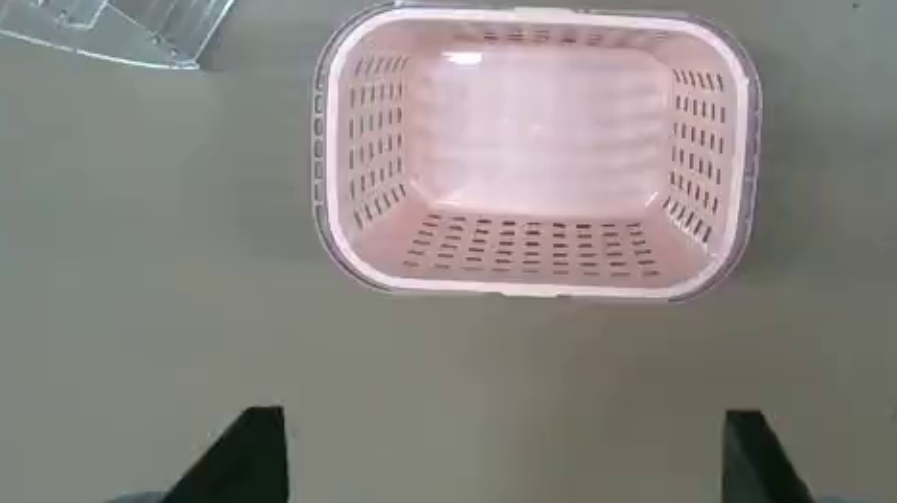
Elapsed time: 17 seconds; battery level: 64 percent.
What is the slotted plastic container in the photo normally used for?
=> Holding or storing items
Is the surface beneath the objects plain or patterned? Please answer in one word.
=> Plain
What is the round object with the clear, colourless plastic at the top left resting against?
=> No round object is visible there; the clear plastic piece has angular corners.
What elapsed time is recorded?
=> 17 seconds
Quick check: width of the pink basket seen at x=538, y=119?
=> 19.9 centimeters
